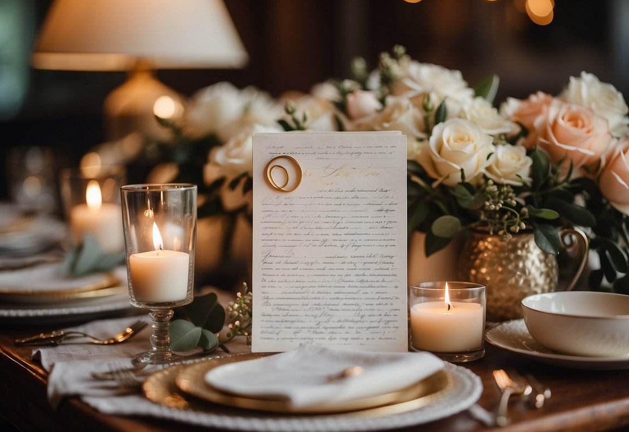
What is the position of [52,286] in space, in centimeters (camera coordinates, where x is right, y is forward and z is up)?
(-45, 120, -12)

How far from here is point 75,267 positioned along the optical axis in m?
1.29

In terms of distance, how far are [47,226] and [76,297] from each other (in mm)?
848

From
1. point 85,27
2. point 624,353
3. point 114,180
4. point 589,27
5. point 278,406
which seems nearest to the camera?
point 278,406

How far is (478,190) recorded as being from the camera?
975mm

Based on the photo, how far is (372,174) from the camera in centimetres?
88

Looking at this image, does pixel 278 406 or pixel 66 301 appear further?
pixel 66 301

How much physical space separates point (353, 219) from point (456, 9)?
381 cm

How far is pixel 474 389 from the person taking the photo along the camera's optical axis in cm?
69

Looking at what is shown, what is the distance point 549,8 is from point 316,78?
6.29ft

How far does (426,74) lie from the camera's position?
1.12m

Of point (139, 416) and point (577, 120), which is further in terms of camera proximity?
point (577, 120)

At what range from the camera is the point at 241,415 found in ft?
2.10

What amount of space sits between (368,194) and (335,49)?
4342 millimetres

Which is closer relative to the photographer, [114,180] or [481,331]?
[481,331]

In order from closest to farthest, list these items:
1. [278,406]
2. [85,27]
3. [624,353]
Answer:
[278,406], [624,353], [85,27]

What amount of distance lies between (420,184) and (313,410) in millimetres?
450

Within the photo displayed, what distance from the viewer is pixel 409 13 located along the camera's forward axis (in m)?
4.61

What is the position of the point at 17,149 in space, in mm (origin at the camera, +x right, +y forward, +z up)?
(-1844, 4313, 412)

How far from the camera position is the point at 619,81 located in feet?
12.2

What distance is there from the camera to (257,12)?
18.0 ft

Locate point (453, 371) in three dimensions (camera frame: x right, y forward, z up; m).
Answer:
(0.15, 0.76, -0.17)

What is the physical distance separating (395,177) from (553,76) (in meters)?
3.39
